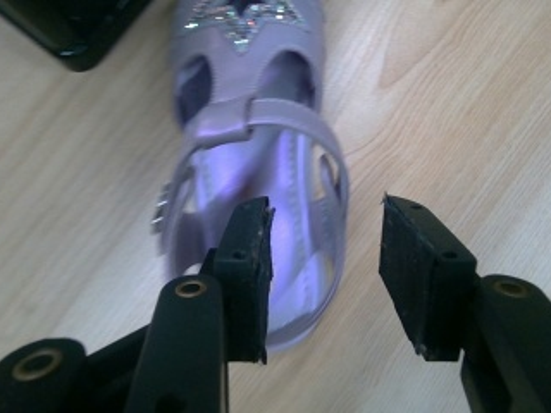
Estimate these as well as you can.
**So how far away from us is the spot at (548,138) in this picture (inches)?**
6.8

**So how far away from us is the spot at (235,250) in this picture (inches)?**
3.1

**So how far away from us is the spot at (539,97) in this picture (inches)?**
7.0

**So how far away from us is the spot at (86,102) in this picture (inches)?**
7.4

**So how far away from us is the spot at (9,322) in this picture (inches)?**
7.0

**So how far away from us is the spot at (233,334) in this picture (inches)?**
3.0

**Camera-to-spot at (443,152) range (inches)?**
6.9

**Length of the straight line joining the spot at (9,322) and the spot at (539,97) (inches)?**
10.8

